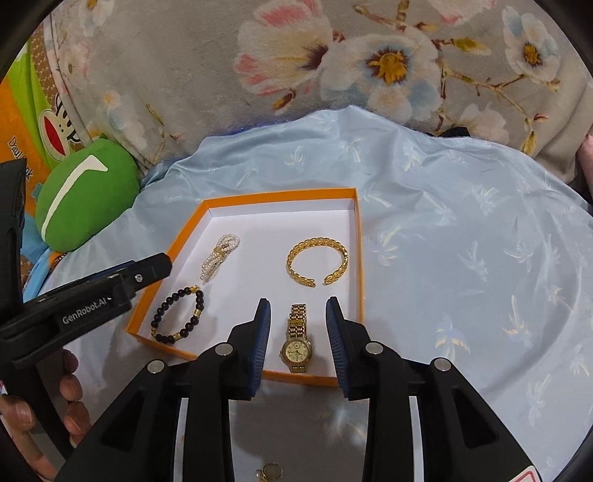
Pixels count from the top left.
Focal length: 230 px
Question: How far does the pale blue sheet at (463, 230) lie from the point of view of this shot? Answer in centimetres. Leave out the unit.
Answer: 21.7

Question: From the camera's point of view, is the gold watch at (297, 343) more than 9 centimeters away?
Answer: yes

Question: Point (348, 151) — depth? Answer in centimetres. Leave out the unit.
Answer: 31.7

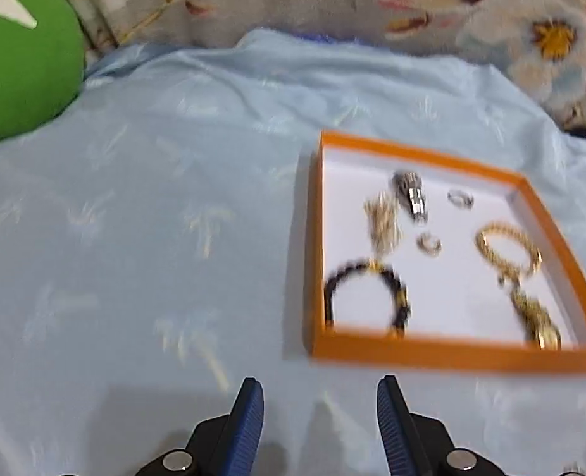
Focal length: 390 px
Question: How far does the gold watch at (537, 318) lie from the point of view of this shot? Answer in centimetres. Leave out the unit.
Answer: 22.1

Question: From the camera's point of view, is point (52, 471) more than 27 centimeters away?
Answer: no

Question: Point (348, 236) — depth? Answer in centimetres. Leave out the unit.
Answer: 27.3

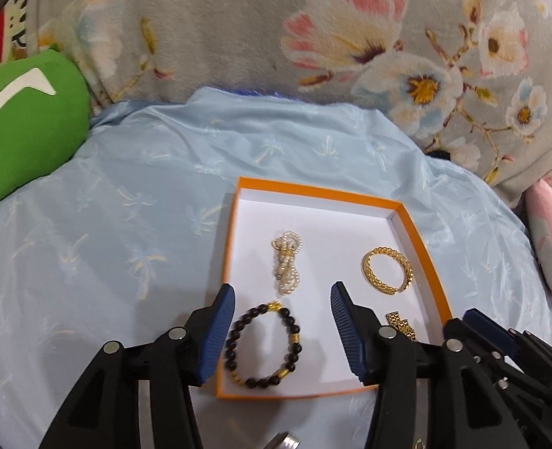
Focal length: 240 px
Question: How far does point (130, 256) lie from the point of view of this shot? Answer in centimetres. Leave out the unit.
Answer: 18.5

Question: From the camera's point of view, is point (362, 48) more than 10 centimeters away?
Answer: yes

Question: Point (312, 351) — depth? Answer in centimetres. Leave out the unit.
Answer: 16.3

